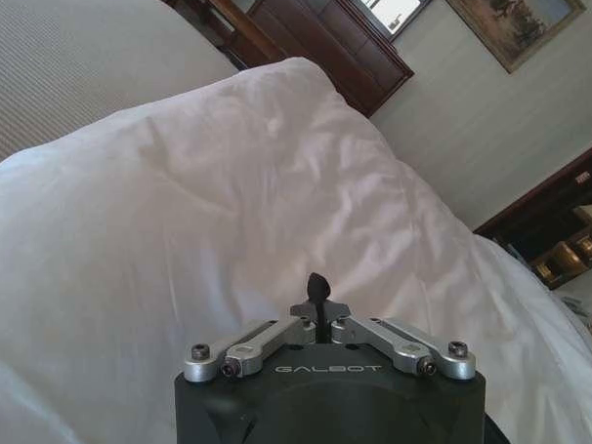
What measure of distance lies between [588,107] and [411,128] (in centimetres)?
135.6

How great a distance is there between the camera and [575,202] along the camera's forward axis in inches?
123.06

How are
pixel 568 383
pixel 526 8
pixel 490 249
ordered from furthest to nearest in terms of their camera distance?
1. pixel 526 8
2. pixel 490 249
3. pixel 568 383

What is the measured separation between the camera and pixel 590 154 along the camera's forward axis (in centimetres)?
306.7

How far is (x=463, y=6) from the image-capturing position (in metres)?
2.852

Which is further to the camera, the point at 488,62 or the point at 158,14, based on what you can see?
the point at 488,62

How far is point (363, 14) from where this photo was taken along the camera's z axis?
285.2cm

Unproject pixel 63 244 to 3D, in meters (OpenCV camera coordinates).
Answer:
(-0.126, 0.012, 0.208)

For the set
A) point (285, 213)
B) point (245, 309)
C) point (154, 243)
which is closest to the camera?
point (154, 243)

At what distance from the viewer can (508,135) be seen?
321.9 centimetres

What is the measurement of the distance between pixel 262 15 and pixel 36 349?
2.895 meters

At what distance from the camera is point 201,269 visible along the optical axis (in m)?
0.296

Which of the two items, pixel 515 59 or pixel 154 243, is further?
pixel 515 59

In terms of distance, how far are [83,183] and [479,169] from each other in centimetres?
360.9

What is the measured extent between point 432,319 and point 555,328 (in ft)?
2.743

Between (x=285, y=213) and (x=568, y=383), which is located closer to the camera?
(x=285, y=213)

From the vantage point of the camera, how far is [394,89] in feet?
9.015

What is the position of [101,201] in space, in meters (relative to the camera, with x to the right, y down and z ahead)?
(-0.126, -0.013, 0.248)

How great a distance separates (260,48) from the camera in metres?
1.362

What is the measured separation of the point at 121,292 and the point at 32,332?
5.5 cm

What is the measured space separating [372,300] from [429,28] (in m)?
3.066

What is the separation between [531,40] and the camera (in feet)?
9.470

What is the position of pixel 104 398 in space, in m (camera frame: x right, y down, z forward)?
(-0.094, 0.087, 0.188)
